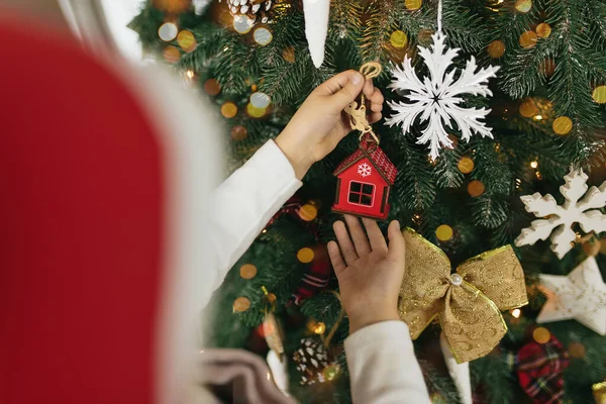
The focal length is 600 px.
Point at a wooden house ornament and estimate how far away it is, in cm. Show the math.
Position in the image: (365, 182)
Endpoints: (358, 215), (372, 137)
Size in pixels = √((372 − 358)² + (215 − 137)²) = 79 px
Physical size ≈ 8.4 cm
Distance from the camera = focal length × physical size ÷ size in pixels = 600 × 8.4 ÷ 79 = 63.8 cm
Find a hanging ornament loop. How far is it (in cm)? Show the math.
Position in the image: (361, 107)
Endpoints: (360, 138), (370, 62)
Size in pixels = √((370 − 360)² + (138 − 62)²) = 77 px
Physical size ≈ 8.0 cm
Distance from the camera = focal length × physical size ÷ size in pixels = 600 × 8.0 ÷ 77 = 62.3 cm
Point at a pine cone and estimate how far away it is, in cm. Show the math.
Position in the image: (314, 363)
Endpoints: (301, 339), (326, 380)
Size in pixels = √((326 − 301)² + (380 − 339)²) = 48 px
Physical size ≈ 6.2 cm
Distance from the camera = focal length × physical size ÷ size in pixels = 600 × 6.2 ÷ 48 = 77.5 cm
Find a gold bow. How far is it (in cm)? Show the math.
Position in the image: (461, 295)
Endpoints: (404, 276), (523, 305)
Size in pixels = √((523 − 404)² + (305 − 276)²) = 122 px
Physical size ≈ 14.2 cm
Distance from the camera = focal length × physical size ÷ size in pixels = 600 × 14.2 ÷ 122 = 69.8 cm
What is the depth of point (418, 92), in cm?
58.7
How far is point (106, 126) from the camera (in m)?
0.281
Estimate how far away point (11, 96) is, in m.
0.277
